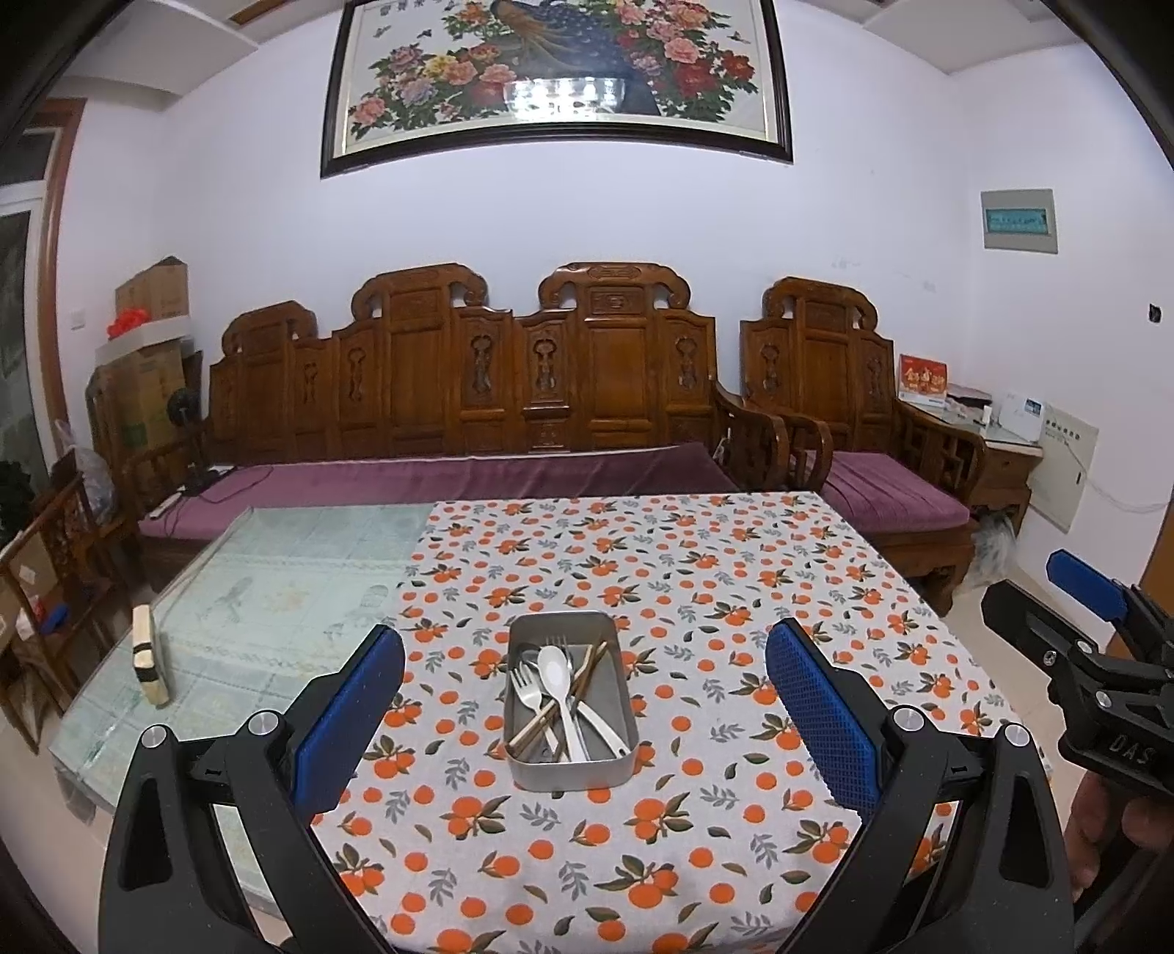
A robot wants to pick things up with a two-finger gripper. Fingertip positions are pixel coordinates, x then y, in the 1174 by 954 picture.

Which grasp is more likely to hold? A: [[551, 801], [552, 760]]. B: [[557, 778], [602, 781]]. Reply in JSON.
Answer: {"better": "A", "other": "too_narrow"}

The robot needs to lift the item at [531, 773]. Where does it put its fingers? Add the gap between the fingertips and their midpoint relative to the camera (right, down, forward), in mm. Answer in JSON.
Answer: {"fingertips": [[575, 757], [582, 803]], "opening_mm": 52, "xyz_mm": [-7, 252, 350]}

